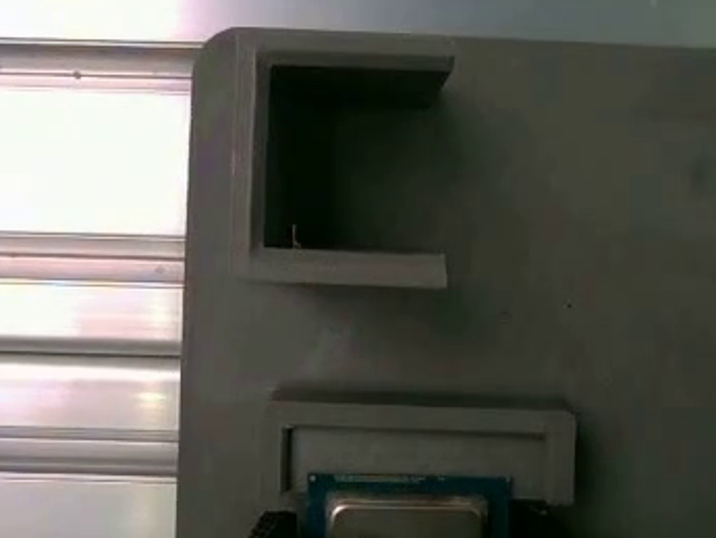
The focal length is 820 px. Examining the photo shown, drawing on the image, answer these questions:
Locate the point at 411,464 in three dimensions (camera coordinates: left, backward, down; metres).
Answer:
(-0.010, -0.156, 0.036)

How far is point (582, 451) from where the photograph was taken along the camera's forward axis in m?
0.165

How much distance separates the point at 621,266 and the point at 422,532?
0.211 ft

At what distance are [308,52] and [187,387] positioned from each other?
74mm

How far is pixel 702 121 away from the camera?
162 millimetres

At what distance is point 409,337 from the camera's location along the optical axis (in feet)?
0.538

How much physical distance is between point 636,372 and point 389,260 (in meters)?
0.068

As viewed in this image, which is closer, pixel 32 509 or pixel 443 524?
pixel 443 524

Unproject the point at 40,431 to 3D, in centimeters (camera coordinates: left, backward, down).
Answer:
(6.6, -17.2, 3.3)

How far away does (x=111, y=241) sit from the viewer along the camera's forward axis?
0.559ft

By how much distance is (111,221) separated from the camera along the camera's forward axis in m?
0.169

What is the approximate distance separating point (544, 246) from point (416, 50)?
0.056 m

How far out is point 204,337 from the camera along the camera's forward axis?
164 millimetres

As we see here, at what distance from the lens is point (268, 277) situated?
12.4 centimetres

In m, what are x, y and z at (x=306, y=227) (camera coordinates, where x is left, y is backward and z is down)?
(0.010, -0.161, -0.008)

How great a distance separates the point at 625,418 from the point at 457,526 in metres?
0.042

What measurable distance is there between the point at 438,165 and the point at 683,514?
0.085 metres

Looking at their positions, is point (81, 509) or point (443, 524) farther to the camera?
point (81, 509)

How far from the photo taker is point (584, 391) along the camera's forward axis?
0.540 ft

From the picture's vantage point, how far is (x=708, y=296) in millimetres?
164
